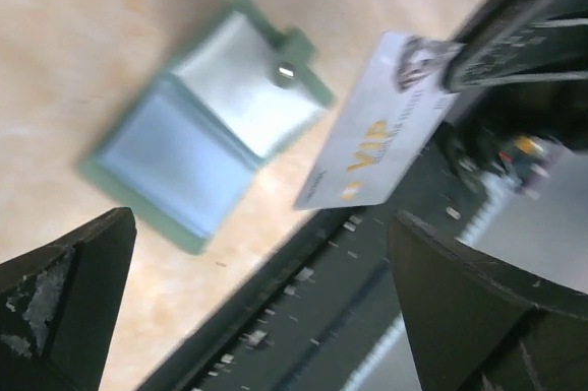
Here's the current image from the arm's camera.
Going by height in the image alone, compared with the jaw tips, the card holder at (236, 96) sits higher.
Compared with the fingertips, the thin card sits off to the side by 2.1 in right.
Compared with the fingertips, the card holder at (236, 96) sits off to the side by 0.6 in left.
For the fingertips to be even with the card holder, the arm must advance 5.9 in.
